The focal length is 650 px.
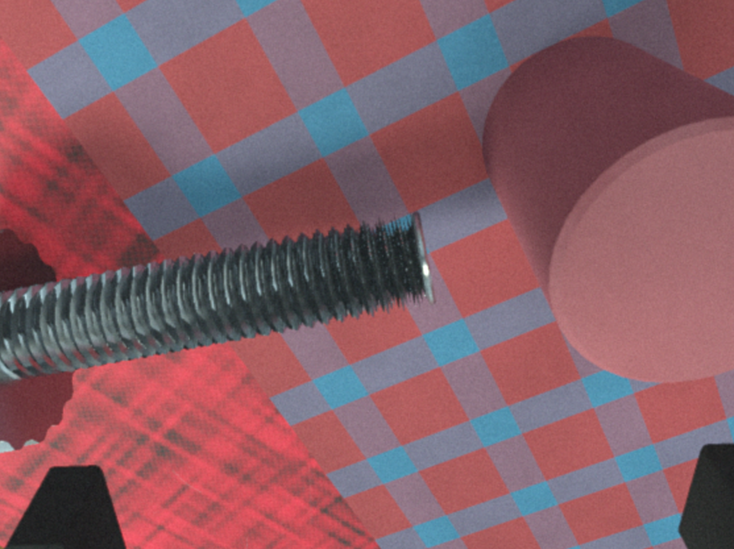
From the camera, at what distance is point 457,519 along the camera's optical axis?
0.20 metres

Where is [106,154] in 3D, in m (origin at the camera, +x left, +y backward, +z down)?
(0.058, -0.145, -0.027)

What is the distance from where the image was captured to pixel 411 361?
0.17 m

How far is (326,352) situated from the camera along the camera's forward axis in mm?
172

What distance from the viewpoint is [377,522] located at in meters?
0.20

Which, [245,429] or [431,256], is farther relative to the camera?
[245,429]

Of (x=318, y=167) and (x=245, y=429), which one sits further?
(x=245, y=429)

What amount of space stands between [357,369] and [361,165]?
5.7 cm

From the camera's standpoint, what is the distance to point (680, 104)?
87 mm

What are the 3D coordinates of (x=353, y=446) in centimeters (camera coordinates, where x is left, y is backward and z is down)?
(0.4, -18.8, 5.0)

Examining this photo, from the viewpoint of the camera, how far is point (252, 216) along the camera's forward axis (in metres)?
0.15

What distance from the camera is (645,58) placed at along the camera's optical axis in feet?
0.37

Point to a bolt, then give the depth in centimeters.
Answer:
[141, 313], 12.9 centimeters

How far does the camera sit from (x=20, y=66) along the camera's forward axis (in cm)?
13.6

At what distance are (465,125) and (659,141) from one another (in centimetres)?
6.5

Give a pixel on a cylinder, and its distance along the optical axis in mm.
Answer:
[646,208], 85 mm

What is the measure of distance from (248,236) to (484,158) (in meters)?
0.06

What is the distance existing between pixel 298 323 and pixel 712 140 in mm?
81
